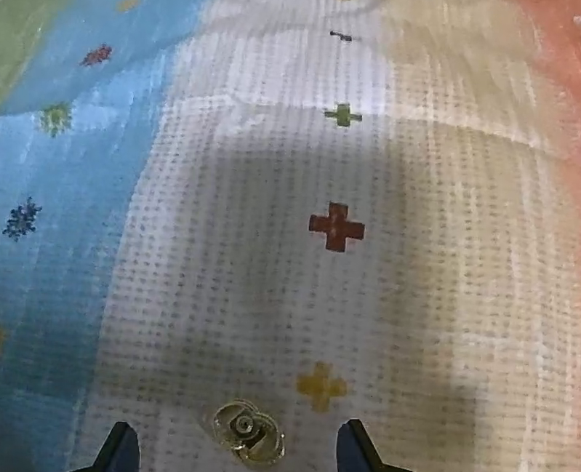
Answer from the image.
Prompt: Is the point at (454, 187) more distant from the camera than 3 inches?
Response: yes

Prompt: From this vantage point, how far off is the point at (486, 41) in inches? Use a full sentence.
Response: The point at (486, 41) sits 8.9 inches from the camera.

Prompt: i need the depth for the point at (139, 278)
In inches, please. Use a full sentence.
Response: The depth at the point at (139, 278) is 6.4 inches.

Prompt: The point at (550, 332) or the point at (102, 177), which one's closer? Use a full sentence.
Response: The point at (102, 177) and the point at (550, 332) differ in depth, and the closer of them is the point at (550, 332).

